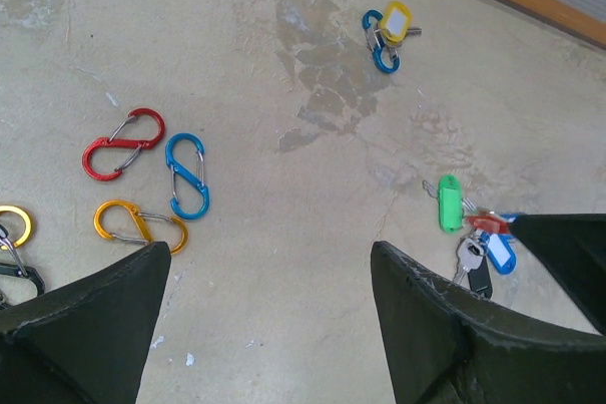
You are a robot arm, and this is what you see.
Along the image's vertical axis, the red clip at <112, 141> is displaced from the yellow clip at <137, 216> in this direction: up.
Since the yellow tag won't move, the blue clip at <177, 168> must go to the right in the image to meet it.
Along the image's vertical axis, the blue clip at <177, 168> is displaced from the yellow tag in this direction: down.
